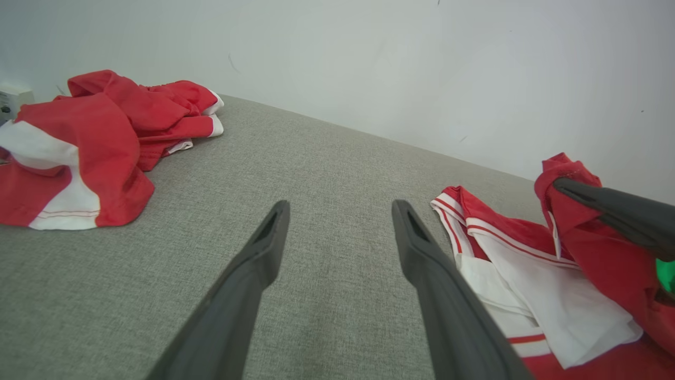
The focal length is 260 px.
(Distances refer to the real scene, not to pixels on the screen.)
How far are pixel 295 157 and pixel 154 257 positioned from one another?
6.60 inches

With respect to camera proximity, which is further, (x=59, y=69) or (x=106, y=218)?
(x=59, y=69)

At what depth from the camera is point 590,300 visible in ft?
0.61

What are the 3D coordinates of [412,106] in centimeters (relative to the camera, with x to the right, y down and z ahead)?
(17.9, -17.3, 58.7)

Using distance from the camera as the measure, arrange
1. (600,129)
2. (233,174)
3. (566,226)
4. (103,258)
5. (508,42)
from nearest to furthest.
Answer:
1. (103,258)
2. (566,226)
3. (233,174)
4. (508,42)
5. (600,129)

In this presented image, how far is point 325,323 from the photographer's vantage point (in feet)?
0.53

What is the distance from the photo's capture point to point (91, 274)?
153mm

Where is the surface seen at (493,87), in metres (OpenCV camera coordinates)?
(0.350, -0.210, 0.554)

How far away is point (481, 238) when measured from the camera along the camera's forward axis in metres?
0.23

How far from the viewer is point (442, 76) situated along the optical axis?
1.805 feet

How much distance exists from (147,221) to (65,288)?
0.06m

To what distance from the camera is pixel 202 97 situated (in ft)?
1.06

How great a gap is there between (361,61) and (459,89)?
22.5cm

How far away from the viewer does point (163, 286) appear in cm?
15.8

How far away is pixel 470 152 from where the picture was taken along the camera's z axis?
0.63m

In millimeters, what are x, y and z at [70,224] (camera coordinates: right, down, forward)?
(-182, 29, 171)

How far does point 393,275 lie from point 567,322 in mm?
128

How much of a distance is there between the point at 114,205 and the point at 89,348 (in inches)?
3.64

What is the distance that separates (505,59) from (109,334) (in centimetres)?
70.8

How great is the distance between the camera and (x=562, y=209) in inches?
7.38

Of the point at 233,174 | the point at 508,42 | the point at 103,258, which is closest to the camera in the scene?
the point at 103,258

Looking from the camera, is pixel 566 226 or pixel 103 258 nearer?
pixel 103 258
